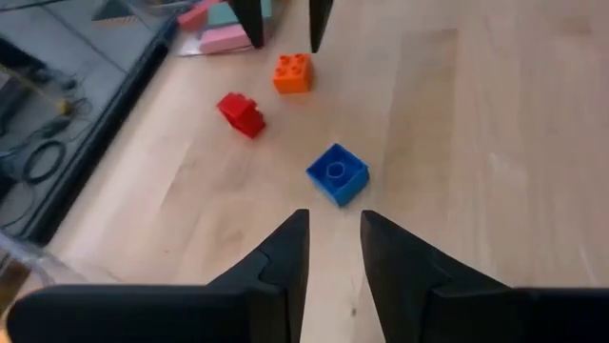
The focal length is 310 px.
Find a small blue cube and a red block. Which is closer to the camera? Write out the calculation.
Small blue cube: at (339, 175), depth: about 21.2 cm
Red block: at (235, 106), depth: about 26.5 cm
Depths: 21.2 < 26.5
Closer: small blue cube
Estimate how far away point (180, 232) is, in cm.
25.5
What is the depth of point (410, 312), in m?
0.067
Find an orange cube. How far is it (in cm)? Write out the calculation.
Location: (292, 77)
Edges: (274, 73), (312, 73)
Size in pixels = 312 - 274 = 38 px
Real size: about 3.6 cm
Distance from the camera = focal length * real size / size in pixels = 310 * 3.6 / 38 = 29.4 cm
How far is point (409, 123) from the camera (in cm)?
24.2
